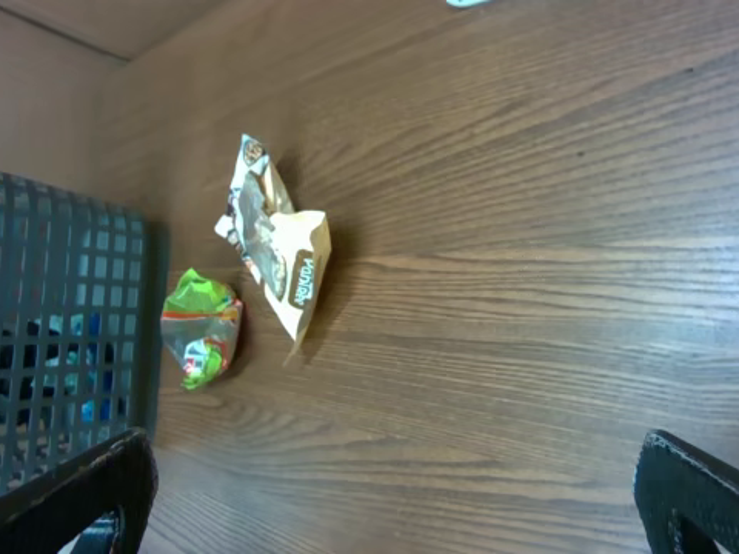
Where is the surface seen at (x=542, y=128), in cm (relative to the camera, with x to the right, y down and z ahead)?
(13.4, -11.5, 37.8)

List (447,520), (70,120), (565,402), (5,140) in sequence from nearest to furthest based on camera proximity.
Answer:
1. (565,402)
2. (447,520)
3. (5,140)
4. (70,120)

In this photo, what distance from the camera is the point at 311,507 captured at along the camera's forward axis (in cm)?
50.4

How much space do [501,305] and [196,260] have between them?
0.45 meters

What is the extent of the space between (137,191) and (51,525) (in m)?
0.84

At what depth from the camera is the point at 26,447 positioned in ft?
1.94

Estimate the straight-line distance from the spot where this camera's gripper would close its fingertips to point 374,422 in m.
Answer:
0.38

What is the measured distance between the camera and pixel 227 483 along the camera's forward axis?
0.60 meters

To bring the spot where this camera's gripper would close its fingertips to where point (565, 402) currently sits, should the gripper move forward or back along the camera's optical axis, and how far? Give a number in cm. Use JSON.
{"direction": "forward", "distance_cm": 25.4}

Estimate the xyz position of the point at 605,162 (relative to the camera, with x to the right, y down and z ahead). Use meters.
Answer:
(0.168, -0.081, 0.345)

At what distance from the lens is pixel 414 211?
17.81 inches

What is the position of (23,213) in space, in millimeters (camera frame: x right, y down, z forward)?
(-402, -75, 595)

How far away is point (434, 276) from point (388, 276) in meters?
0.05

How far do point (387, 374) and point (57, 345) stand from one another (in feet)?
1.41

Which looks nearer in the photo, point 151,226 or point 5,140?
point 151,226

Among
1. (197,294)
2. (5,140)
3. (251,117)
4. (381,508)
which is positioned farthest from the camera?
(5,140)

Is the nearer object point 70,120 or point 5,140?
point 5,140

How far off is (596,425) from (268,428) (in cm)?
35.4

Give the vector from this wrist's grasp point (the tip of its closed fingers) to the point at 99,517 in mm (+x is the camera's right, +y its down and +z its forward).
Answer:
(-47, 4, -14)

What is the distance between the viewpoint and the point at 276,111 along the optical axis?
0.60 metres

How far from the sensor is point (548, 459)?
35.3cm

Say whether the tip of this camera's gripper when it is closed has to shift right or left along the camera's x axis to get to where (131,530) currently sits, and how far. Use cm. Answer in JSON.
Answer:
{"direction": "left", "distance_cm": 4.6}

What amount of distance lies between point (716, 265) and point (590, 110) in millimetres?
140

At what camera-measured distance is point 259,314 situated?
0.59 m

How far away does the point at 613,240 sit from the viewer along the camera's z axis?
1.105ft

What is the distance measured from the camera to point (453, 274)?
419 mm
